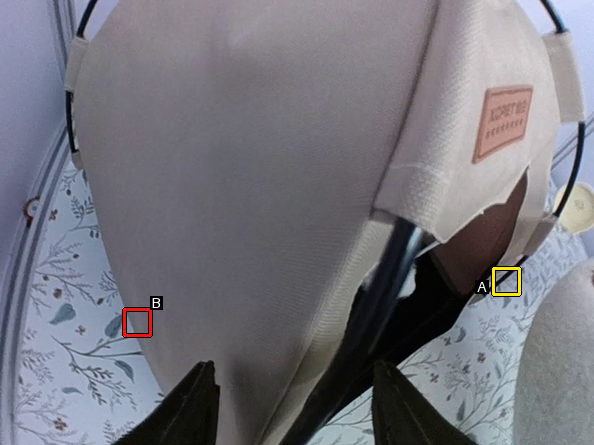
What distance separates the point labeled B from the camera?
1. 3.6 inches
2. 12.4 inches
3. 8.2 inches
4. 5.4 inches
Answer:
3
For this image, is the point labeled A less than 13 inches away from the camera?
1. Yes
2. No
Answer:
2
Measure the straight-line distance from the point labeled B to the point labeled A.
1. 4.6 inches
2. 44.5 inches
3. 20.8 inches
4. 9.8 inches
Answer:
3
